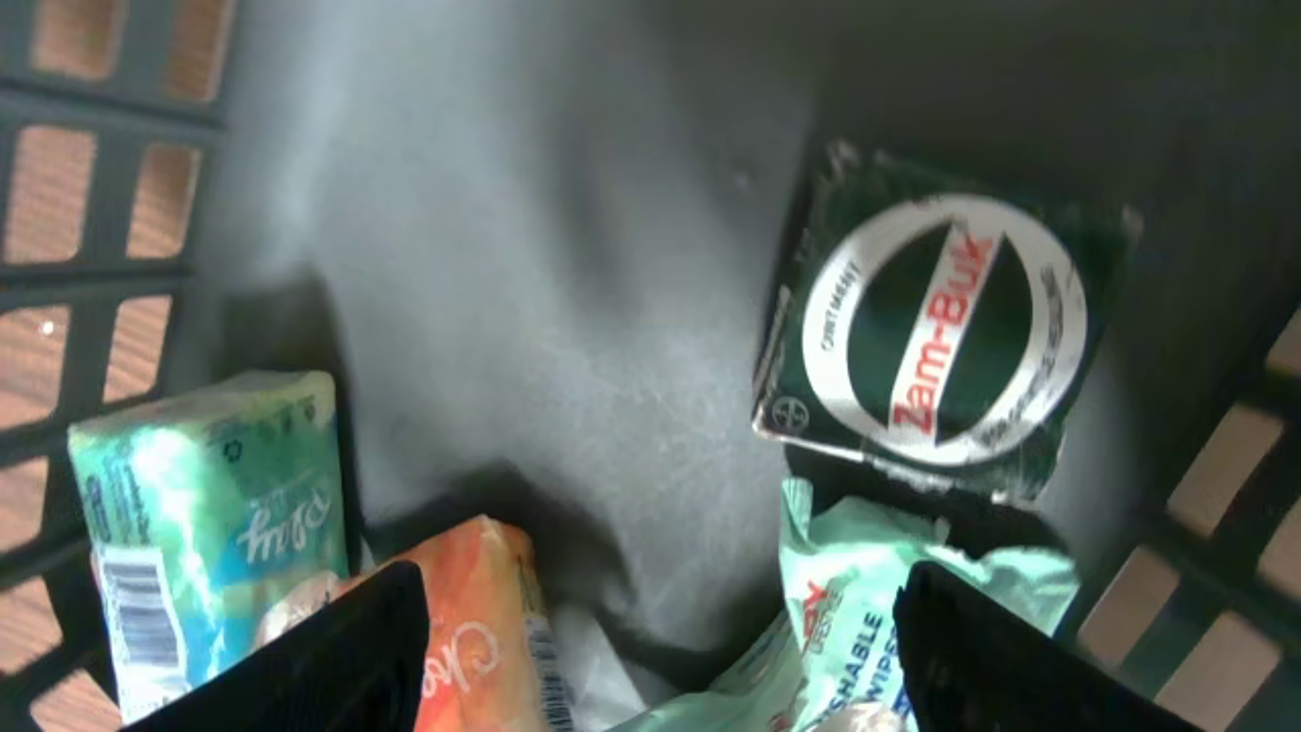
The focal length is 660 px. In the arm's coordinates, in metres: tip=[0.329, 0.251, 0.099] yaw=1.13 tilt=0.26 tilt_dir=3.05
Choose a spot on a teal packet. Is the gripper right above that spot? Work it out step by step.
Teal packet: pixel (210, 489)
Where the gripper would land: (679, 433)
Offset right in the image ≈ -0.094 m
Offset up in the image ≈ -0.001 m
Image right, in the arm's axes = (cos(yaw), sin(yaw)) = (cos(1.13), sin(1.13)) = (0.427, 0.904)
Image up, in the arm's axes = (-sin(yaw), cos(yaw)) = (-0.904, 0.427)
Move = offset right · image right + offset up · image up = -0.094 · (0.427, 0.904) + (-0.001) · (-0.904, 0.427) = (-0.039, -0.085) m
New position = tip + move = (0.329, 0.251) + (-0.039, -0.085) = (0.290, 0.166) m
Length of the move = √((-0.039)² + (-0.085)²) = 0.094 m
Lined up (within 0.02 m)? 0.094 ≥ 0.02, so no
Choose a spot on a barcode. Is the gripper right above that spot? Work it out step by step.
Barcode: pixel (137, 600)
Where the gripper would land: (679, 433)
Offset right in the image ≈ -0.112 m
Offset up in the image ≈ -0.026 m
Image right, in the arm's axes = (cos(yaw), sin(yaw)) = (cos(1.13), sin(1.13)) = (0.427, 0.904)
Image up, in the arm's axes = (-sin(yaw), cos(yaw)) = (-0.904, 0.427)
Move = offset right · image right + offset up · image up = -0.112 · (0.427, 0.904) + (-0.026) · (-0.904, 0.427) = (-0.024, -0.112) m
New position = tip + move = (0.329, 0.251) + (-0.024, -0.112) = (0.305, 0.139) m
Length of the move = √((-0.024)² + (-0.112)²) = 0.115 m
Lined up (within 0.02 m)? 0.115 ≥ 0.02, so no
